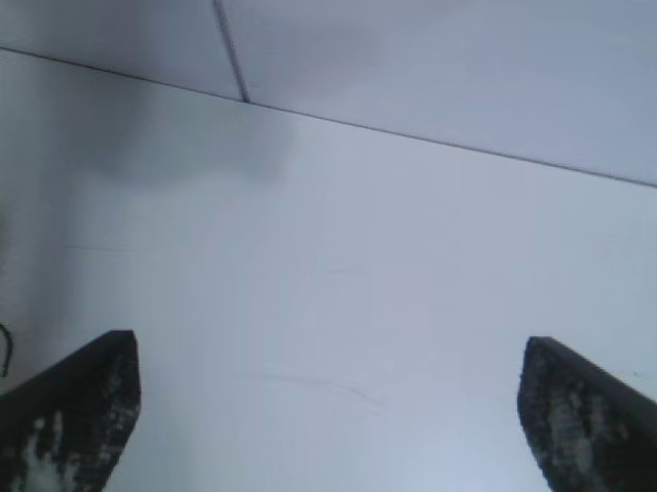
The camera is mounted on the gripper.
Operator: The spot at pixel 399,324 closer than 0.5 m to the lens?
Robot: Yes
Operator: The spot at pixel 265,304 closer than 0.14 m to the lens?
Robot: No
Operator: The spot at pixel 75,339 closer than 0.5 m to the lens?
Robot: Yes
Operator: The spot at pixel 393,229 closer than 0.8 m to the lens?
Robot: Yes
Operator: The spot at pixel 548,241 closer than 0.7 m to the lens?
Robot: Yes
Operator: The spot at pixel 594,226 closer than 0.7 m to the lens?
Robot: Yes
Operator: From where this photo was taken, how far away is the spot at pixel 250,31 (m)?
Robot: 0.258 m
